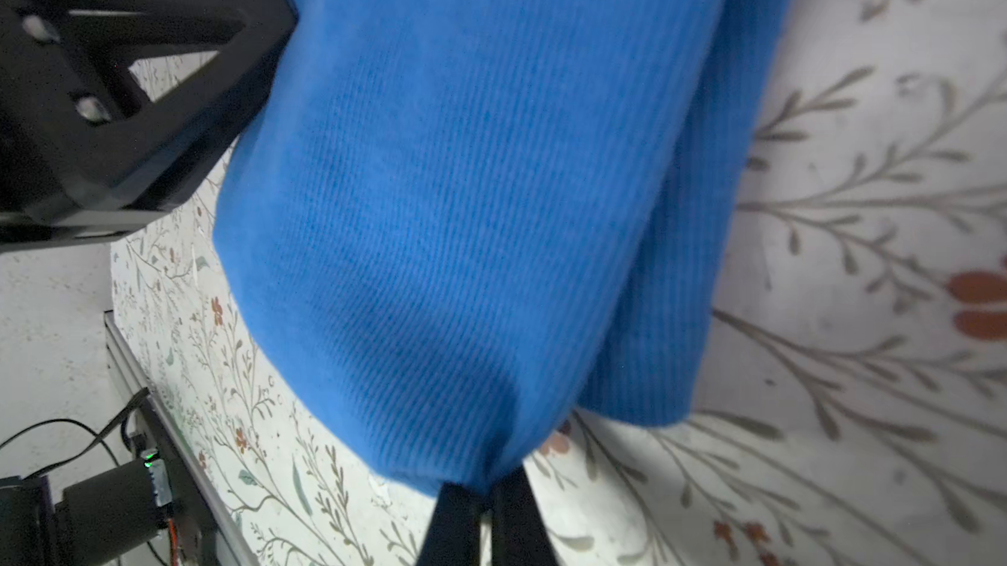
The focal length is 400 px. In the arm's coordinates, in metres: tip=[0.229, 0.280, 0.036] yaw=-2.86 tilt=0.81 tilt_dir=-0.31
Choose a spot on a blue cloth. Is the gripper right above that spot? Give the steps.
Blue cloth: at (476, 200)
Going straight down, the gripper lands at: (533, 424)
Offset right in the picture ≈ 0.006 m (as if seen from straight overhead; perspective puts the point's pixel left of the landing spot)
Offset up in the picture ≈ 0.058 m
Picture right, in the arm's axes = (cos(yaw), sin(yaw)) = (cos(-2.86), sin(-2.86)) = (-0.961, -0.278)
Picture up, in the arm's axes = (-sin(yaw), cos(yaw)) = (0.278, -0.961)
Move = offset right × picture right + offset up × picture up = 0.006 × (-0.961, -0.278) + 0.058 × (0.278, -0.961) = (0.010, -0.057) m
Target = tip + move = (0.229, 0.280) + (0.010, -0.057) = (0.239, 0.223) m
Distance to move = √(0.010² + (-0.057)²) = 0.058 m
Lined up (within 0.02 m)? 0.058 ≥ 0.02, so no
